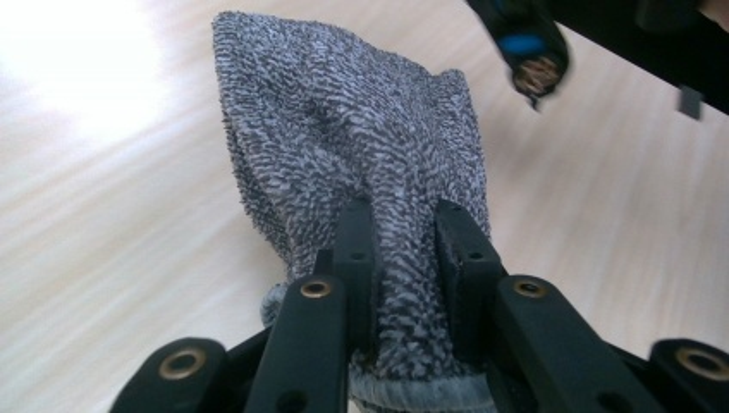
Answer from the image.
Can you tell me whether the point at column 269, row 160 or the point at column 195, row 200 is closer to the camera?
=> point at column 269, row 160
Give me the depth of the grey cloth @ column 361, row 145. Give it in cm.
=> 9.7
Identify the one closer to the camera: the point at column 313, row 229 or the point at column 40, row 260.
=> point at column 313, row 229
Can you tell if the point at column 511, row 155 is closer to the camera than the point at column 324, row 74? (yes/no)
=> no
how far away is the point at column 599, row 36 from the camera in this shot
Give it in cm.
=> 40.3
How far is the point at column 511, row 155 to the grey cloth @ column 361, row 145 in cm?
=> 20.0
